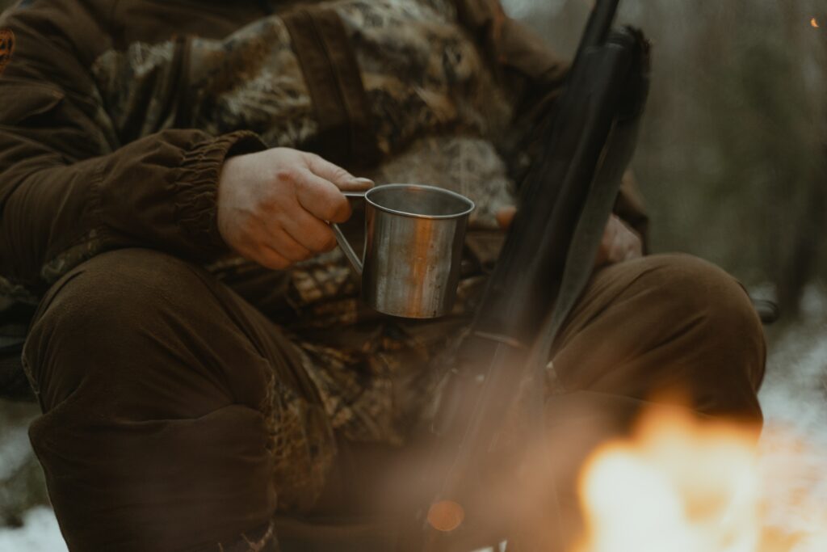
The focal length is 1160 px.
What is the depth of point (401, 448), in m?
1.126
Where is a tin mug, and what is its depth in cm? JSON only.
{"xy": [410, 248], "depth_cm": 81.2}
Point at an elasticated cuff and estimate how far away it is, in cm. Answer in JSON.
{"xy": [207, 187], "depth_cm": 90.5}
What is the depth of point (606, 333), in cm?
101.4
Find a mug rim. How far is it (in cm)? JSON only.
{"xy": [417, 214], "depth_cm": 80.7}
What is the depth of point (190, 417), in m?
0.861
